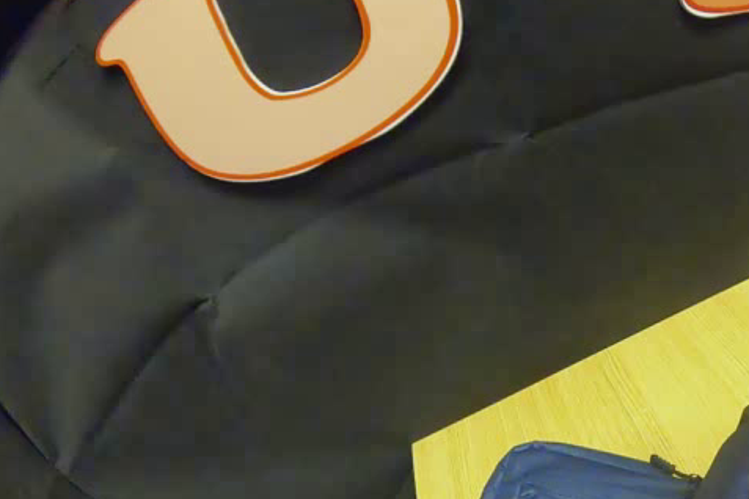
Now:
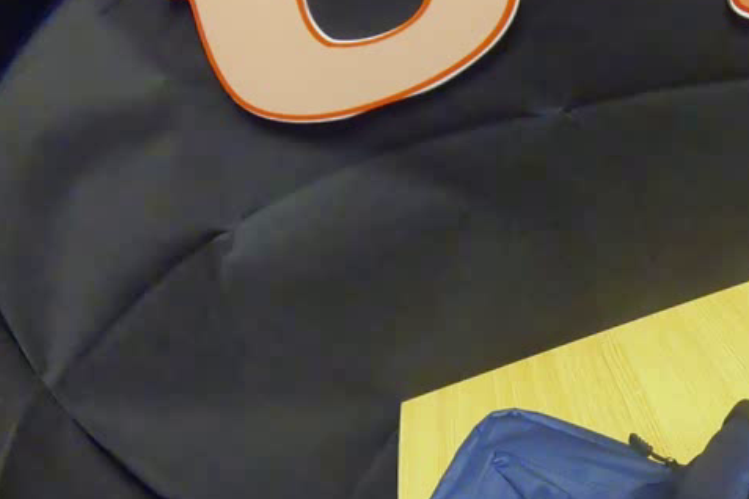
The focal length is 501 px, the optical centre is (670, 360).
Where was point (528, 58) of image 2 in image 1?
[482, 87]
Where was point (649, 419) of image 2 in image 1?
[659, 435]
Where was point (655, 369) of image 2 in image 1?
[659, 384]
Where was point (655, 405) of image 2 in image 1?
[663, 420]
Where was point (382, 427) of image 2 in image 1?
[396, 471]
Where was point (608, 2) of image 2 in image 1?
[556, 18]
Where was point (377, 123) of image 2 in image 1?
[339, 172]
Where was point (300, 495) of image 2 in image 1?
out of view
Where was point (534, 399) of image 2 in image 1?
[543, 427]
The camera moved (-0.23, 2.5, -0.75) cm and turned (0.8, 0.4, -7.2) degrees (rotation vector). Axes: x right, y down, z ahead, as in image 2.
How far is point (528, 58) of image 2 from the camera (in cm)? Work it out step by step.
Same point in image 1: (482, 87)
Lens distortion: too large to triangulate
Estimated depth ≈ 33.9 cm
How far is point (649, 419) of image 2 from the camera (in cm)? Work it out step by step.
Same point in image 1: (659, 435)
Lens distortion: too large to triangulate
Estimated depth ≈ 54.6 cm
